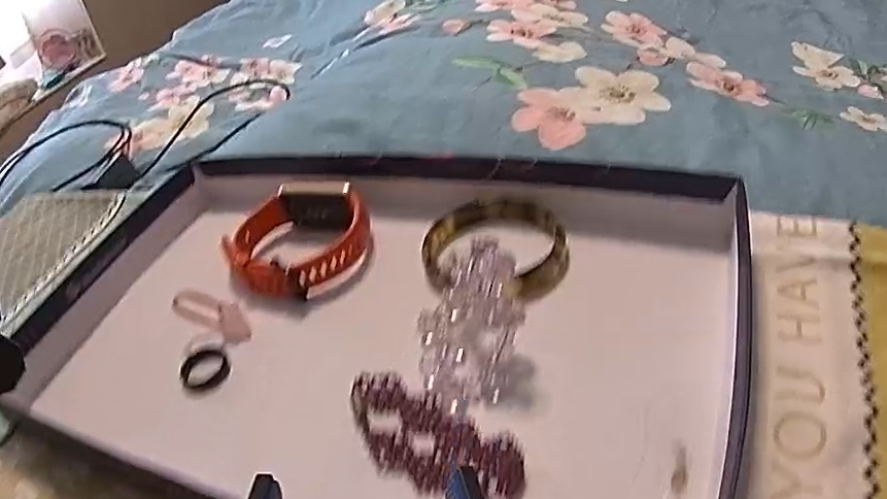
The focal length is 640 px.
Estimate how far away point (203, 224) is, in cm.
36.1
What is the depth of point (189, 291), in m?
0.314
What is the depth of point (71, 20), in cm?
214.0
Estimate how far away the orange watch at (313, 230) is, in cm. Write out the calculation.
Real span ≈ 6.7 cm
Opposite edges: (248, 287), (355, 194)
Span in the image = sqrt((355 - 248)^2 + (287 - 194)^2) = 142 px
Depth = focal length * real span / span in the image = 640 * 6.7 / 142 = 30.2 cm
